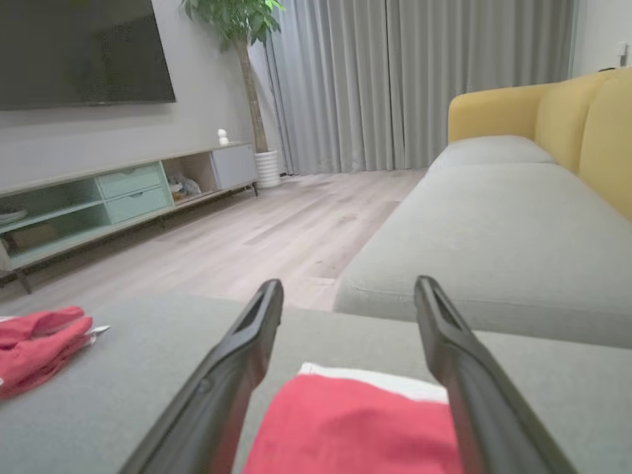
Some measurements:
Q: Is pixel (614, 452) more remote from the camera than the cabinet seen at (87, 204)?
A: No
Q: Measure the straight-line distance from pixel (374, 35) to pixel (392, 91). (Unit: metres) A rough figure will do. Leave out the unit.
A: 0.6
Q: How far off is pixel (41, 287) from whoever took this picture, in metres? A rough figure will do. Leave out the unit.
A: 1.8
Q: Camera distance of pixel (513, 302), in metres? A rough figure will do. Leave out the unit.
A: 0.4
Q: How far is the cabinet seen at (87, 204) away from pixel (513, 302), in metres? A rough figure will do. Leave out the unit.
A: 2.2
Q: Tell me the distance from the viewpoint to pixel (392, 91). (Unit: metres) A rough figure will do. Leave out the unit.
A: 3.4
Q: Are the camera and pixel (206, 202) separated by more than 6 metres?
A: No
